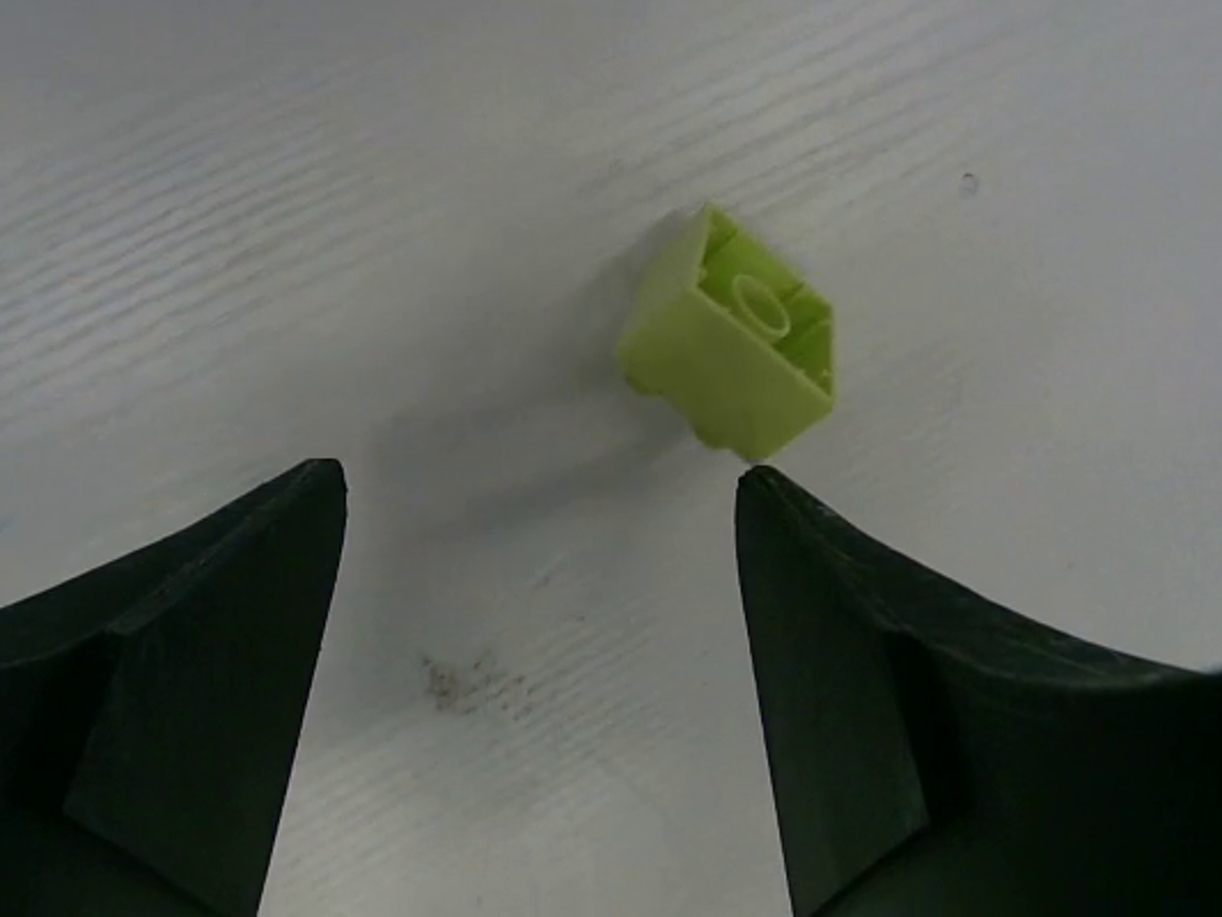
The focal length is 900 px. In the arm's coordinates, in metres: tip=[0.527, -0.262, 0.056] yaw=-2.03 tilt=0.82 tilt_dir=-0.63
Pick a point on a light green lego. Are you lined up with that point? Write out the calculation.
Light green lego: at (730, 338)
Going straight down, the gripper lands at: (517, 462)
Error right in the image: about 0.028 m
Error up in the image: about 0.025 m
Image right, in the arm's axes = (cos(yaw), sin(yaw)) = (cos(-2.03), sin(-2.03)) = (-0.443, -0.896)
Image up, in the arm's axes = (-sin(yaw), cos(yaw)) = (0.896, -0.443)
Move = error right * image right + error up * image up = 0.028 * (-0.443, -0.896) + 0.025 * (0.896, -0.443) = (0.010, -0.036) m
Target = tip + move = (0.527, -0.262) + (0.010, -0.036) = (0.537, -0.298) m
Length of the move = sqrt(0.010^2 + (-0.036)^2) = 0.037 m
Lined up (within 0.02 m)? 0.037 >= 0.02, so no
